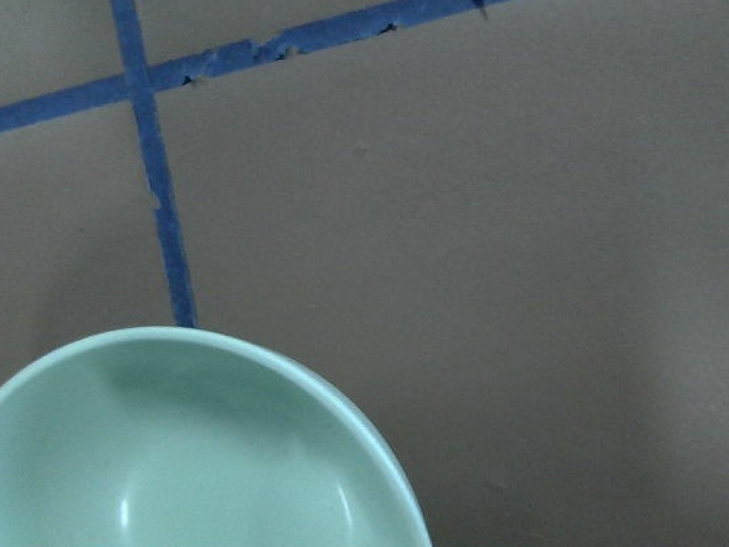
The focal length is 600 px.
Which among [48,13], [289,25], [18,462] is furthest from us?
[48,13]

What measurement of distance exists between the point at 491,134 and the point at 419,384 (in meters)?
0.089

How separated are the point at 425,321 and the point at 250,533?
89 millimetres

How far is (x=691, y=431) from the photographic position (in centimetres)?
19.2

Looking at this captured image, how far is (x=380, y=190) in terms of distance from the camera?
20.8 centimetres

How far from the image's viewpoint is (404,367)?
0.697ft

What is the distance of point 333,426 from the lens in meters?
0.186

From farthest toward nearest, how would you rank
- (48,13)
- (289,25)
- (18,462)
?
(48,13) > (289,25) > (18,462)

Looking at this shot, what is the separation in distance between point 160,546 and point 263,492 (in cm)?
3.9

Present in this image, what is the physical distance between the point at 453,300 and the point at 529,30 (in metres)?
0.091

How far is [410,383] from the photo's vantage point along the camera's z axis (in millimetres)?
212

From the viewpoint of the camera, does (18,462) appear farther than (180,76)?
No

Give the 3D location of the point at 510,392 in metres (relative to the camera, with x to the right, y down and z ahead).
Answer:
(0.050, 0.041, 0.204)

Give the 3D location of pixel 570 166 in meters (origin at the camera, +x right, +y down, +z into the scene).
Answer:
(0.066, -0.035, 0.192)

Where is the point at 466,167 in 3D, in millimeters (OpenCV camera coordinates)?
(34, -35, 200)

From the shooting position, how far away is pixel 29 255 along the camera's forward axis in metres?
0.245

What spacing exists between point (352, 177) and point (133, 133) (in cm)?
8.7

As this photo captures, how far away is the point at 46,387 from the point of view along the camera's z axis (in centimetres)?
17.9

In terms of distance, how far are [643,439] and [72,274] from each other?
0.219 m

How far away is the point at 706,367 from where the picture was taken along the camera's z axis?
0.619ft

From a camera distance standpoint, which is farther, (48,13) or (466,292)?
(48,13)

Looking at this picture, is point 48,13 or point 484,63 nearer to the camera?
point 484,63

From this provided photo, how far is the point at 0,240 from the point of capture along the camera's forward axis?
248mm
